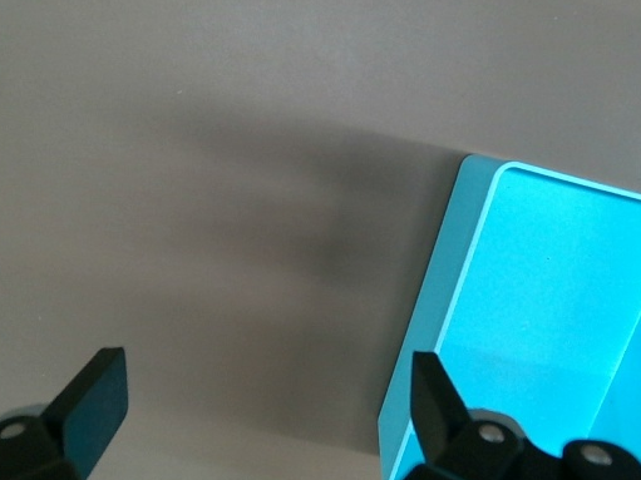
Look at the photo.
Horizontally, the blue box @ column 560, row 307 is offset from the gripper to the right.
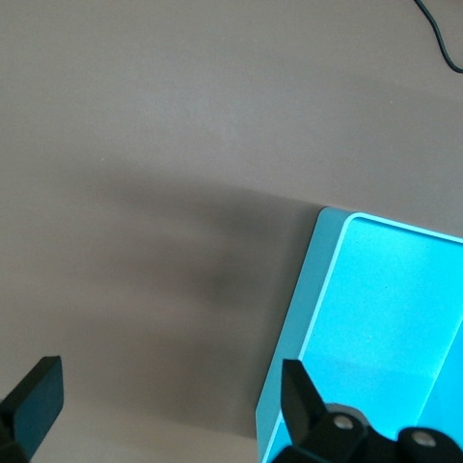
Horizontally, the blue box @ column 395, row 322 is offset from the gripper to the right.
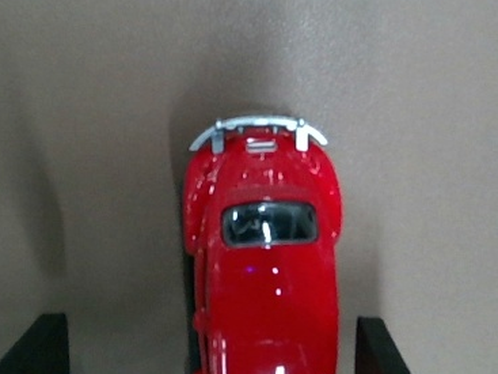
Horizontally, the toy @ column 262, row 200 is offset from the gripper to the right.
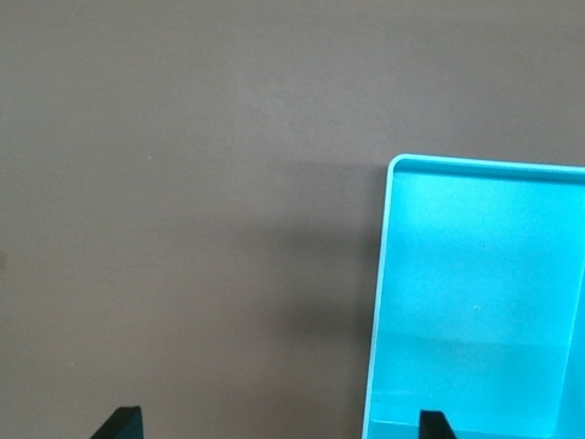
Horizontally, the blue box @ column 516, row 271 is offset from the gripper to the right.
